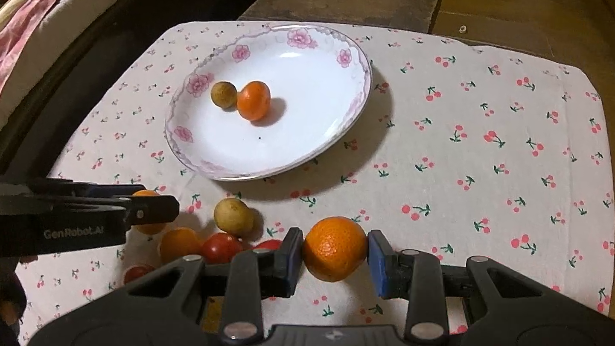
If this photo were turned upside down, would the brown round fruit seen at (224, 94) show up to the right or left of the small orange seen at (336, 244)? Right.
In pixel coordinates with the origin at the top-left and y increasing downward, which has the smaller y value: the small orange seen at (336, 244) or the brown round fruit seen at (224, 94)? The brown round fruit.
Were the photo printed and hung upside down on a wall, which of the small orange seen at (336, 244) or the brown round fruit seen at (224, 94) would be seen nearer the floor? The brown round fruit.
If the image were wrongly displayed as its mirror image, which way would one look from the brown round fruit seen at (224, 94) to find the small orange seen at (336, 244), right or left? Left.
